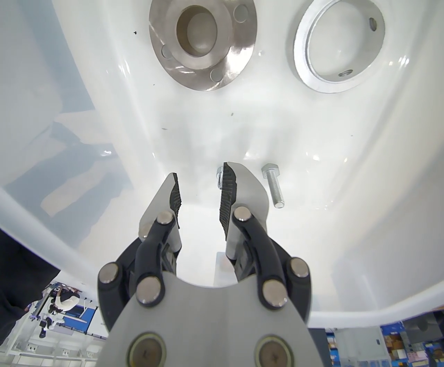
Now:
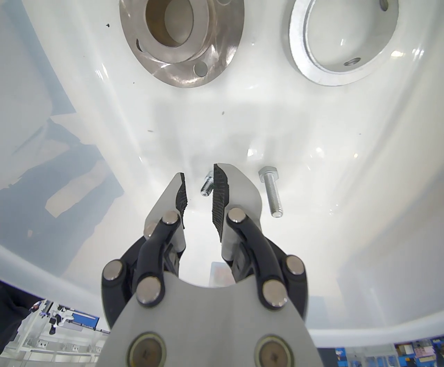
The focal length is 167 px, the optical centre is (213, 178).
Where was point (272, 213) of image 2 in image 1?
[275, 204]
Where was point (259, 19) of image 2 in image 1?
[268, 35]
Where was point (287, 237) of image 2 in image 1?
[285, 233]
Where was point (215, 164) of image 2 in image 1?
[225, 163]
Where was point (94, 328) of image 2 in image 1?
[85, 332]
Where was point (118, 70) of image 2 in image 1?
[139, 72]
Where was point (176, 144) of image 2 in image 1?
[187, 142]
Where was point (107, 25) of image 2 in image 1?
[135, 32]
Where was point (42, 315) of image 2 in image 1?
[32, 318]
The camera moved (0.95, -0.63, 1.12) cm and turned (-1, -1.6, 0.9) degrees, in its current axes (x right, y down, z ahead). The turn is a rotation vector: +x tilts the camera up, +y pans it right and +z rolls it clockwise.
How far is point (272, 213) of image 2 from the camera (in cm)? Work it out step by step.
In image 1: (275, 204)
Lens distortion: small
With the camera's turn undone = (275, 204) rotated by (1, 1.6, -0.9) degrees = (281, 200)
Parallax in y = 200 - 213 = -13 px
Pixels from centre = 200 - 178 = 22 px
Depth = (focal length * move down - pixels from centre * move ahead) / parallax = (167 * (-0.63) - 22 * 1.12) / (-13) = (-105.21 - 24.64) / (-13) = -129.85 / (-13) = 10.0 cm
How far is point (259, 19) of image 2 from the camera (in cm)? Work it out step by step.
In image 1: (268, 35)
Lens distortion: too large to triangulate
Estimated depth ≈ 7.1 cm
